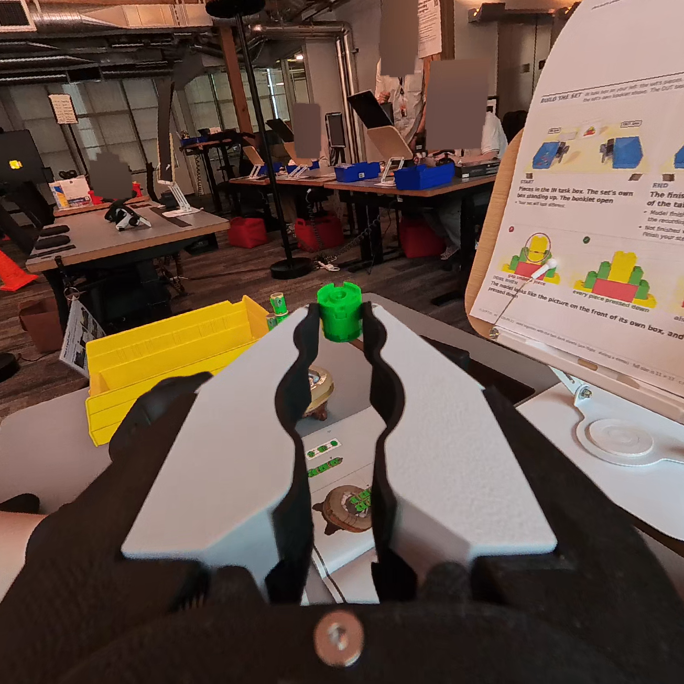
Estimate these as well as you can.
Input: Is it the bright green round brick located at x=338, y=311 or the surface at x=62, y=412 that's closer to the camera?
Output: bright green round brick located at x=338, y=311
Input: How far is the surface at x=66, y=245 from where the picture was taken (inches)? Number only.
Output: 69.4
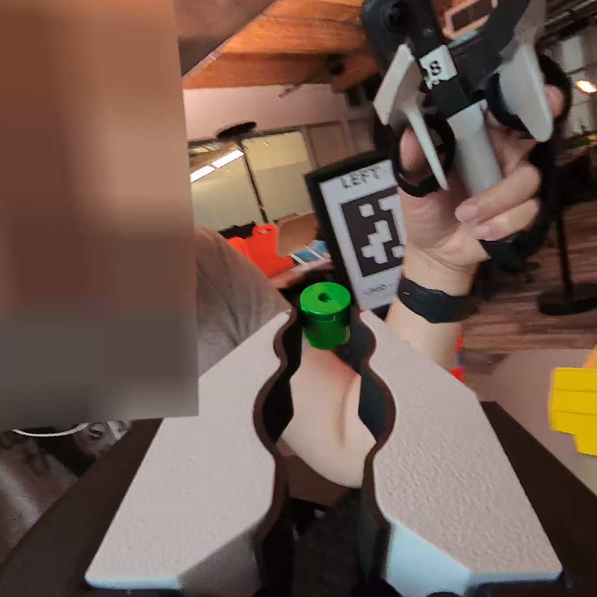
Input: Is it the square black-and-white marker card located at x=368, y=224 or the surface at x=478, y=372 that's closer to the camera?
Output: square black-and-white marker card located at x=368, y=224
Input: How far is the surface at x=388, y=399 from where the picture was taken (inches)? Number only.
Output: 3.7
